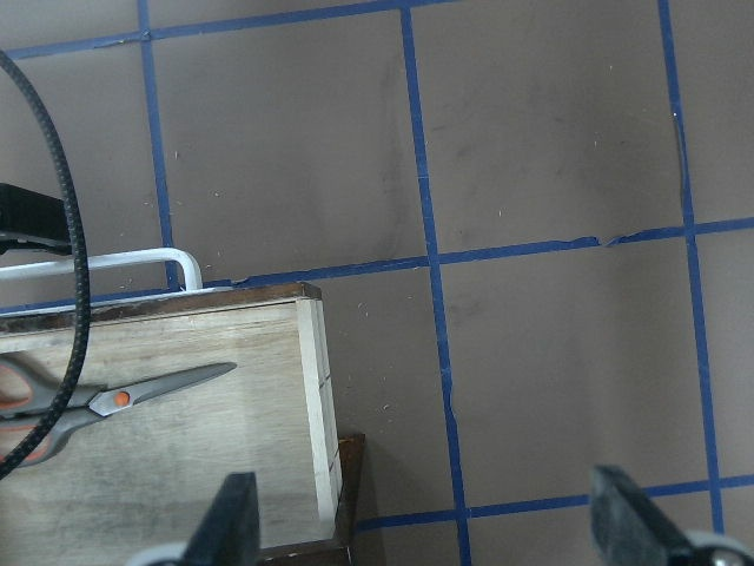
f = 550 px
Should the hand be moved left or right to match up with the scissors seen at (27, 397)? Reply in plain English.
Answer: To reach the scissors seen at (27, 397), the hand has to go left.
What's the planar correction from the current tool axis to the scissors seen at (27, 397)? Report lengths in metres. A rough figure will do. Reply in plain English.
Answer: The alignment correction needed for the scissors seen at (27, 397) in the gripper's frame is 0.26 m to the left and 0.05 m down.
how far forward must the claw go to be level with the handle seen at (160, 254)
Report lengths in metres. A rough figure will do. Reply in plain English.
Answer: Projected onto the approach axis, the distance from the fingertips to the handle seen at (160, 254) comes to 0.20 m.
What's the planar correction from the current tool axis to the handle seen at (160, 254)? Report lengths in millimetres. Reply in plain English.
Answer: The alignment correction needed for the handle seen at (160, 254) in the tool frame is 157 mm to the left and 57 mm up.
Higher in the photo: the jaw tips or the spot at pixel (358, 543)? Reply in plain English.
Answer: In the photo, the jaw tips appear higher than the spot at pixel (358, 543).
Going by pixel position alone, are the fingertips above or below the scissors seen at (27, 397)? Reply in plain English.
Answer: The fingertips appear below the scissors seen at (27, 397) in the picture.
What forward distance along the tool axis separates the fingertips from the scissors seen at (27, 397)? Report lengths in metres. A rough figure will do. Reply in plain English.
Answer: Along the gripper's pointing direction, the scissors seen at (27, 397) lies ahead of the fingertips by 0.22 m.
